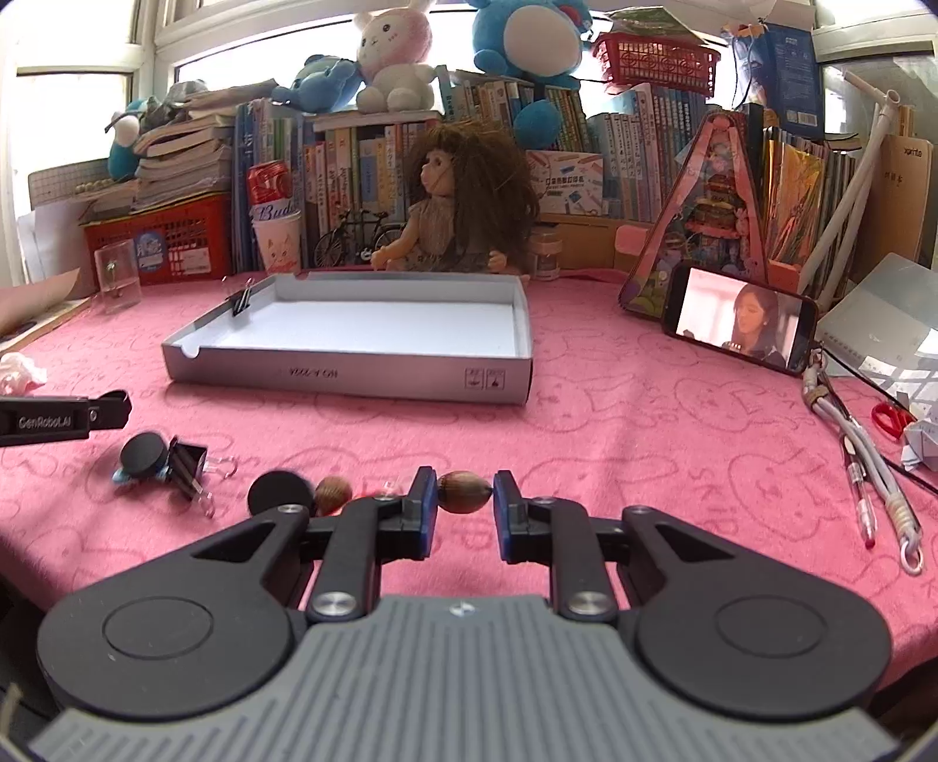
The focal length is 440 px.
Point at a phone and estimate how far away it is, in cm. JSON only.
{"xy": [738, 316], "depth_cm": 37.6}
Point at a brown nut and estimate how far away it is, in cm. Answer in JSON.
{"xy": [464, 491], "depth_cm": 14.0}
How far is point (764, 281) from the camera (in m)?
0.369
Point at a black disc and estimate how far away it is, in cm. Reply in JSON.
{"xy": [279, 489], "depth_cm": 19.1}
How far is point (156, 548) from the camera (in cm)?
16.6
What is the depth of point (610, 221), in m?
0.599
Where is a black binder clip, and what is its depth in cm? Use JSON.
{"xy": [187, 463], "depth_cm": 19.1}
